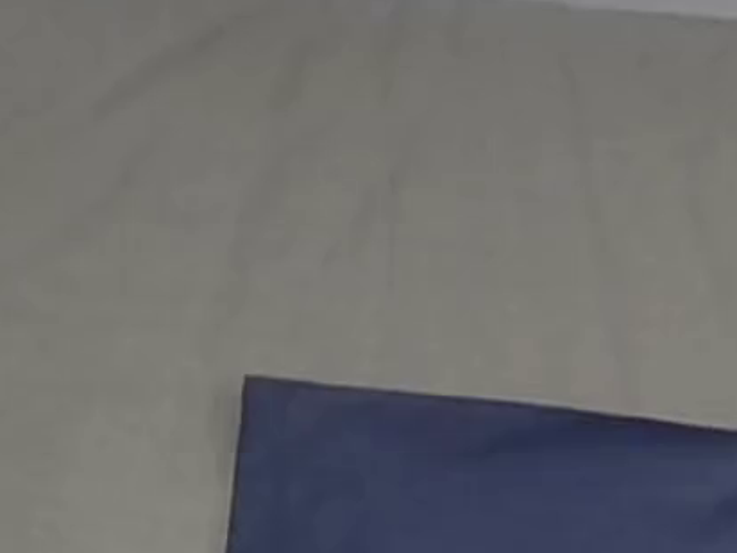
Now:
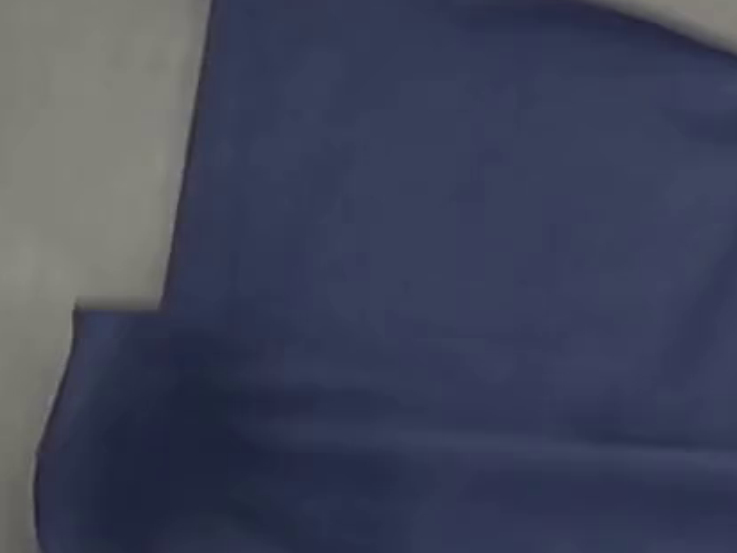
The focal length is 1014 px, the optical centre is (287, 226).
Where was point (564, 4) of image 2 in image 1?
[557, 418]
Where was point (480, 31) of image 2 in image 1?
[479, 461]
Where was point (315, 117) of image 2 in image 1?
out of view
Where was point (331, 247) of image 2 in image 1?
out of view
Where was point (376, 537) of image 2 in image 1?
out of view
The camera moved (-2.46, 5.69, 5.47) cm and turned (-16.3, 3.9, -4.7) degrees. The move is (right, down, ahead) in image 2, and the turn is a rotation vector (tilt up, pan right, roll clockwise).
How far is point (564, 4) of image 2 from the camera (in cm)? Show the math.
In image 1: (557, 418)
Lens distortion: too large to triangulate
Estimated depth ~ 39.6 cm
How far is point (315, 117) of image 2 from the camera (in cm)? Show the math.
In image 1: out of view, so can't triangulate
Estimated depth ~ 33.1 cm
